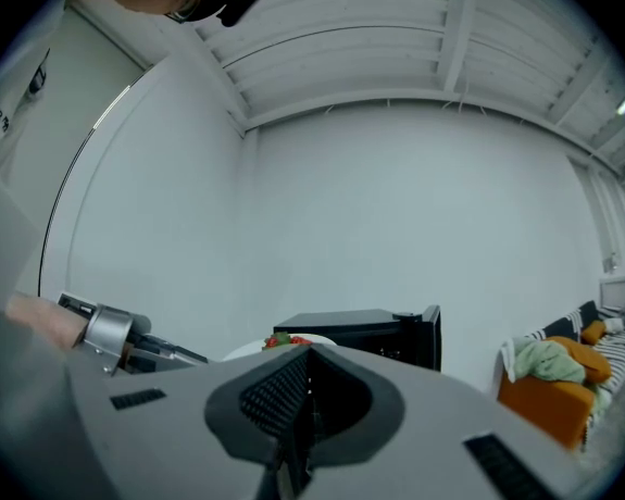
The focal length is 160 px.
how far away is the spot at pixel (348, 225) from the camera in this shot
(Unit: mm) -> approximately 1057 mm
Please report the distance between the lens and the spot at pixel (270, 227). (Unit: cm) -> approximately 117.6 cm
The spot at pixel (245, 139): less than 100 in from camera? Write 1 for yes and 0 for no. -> 1
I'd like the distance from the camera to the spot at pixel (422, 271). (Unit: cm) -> approximately 89.6 cm
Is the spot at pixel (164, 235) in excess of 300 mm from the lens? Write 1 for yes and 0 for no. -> 1
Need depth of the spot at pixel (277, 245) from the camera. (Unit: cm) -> approximately 113.5 cm
